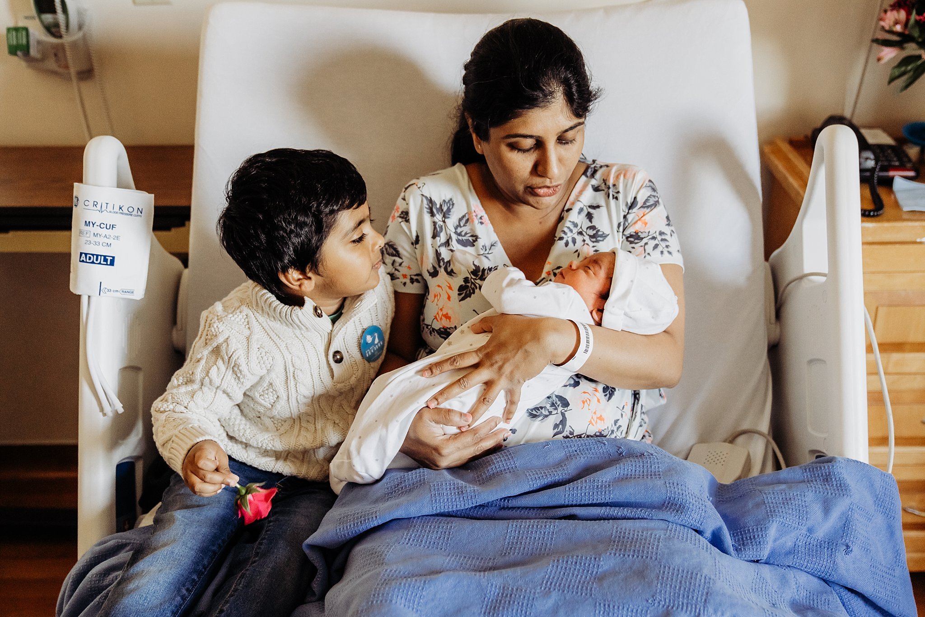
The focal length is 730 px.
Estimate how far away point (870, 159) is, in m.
1.580
